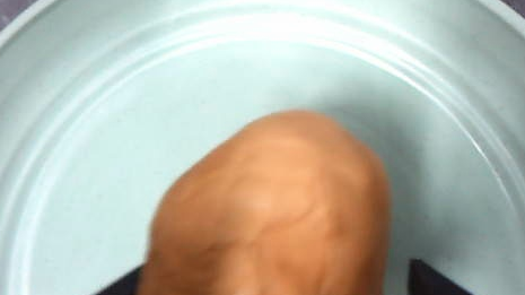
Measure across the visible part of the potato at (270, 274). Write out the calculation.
Physical span ≈ 4.5 cm
Endpoints: (145, 264), (382, 283)
Span in pixels = √((382 - 145)² + (283 - 264)²) = 238 px
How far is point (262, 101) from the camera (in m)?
0.154
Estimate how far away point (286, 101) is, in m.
0.153
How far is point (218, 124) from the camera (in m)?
0.156
